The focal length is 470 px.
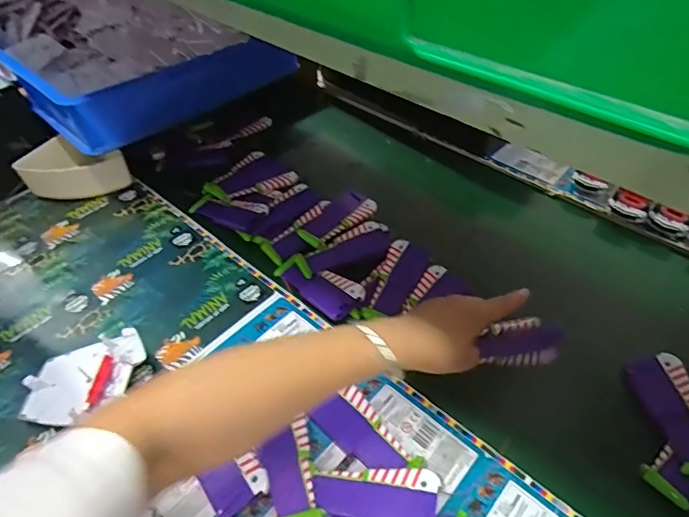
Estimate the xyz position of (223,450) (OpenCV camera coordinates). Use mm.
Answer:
(-83, 131, 322)

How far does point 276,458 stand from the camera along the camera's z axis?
0.41 metres

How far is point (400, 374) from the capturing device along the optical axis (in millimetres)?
374

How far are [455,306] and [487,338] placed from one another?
7.0 centimetres

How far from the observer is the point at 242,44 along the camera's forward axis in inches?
25.82

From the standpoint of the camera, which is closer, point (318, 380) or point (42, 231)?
point (318, 380)

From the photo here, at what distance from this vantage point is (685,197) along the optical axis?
19.6cm

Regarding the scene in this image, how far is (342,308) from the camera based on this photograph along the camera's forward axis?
1.734 feet

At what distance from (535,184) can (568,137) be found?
1.680 feet

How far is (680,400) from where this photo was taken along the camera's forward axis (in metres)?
0.44

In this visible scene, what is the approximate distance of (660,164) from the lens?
19.7 centimetres

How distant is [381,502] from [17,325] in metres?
0.44

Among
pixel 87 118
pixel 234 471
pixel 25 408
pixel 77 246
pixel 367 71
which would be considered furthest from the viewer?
pixel 77 246

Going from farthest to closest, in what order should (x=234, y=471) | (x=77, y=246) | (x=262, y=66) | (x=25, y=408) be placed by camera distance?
(x=262, y=66)
(x=77, y=246)
(x=25, y=408)
(x=234, y=471)

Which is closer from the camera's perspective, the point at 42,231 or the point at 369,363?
the point at 369,363

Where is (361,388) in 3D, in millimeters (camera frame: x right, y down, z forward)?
(17, 131, 467)

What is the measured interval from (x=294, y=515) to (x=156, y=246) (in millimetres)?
389

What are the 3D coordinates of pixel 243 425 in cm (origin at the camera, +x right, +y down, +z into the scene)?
(-7.0, 11.6, 32.5)

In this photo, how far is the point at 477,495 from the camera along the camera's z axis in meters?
0.40

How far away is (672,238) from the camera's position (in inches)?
23.98

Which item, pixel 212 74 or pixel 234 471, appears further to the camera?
pixel 212 74

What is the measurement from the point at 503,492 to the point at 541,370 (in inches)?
5.28

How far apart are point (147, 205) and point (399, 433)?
47.3 centimetres
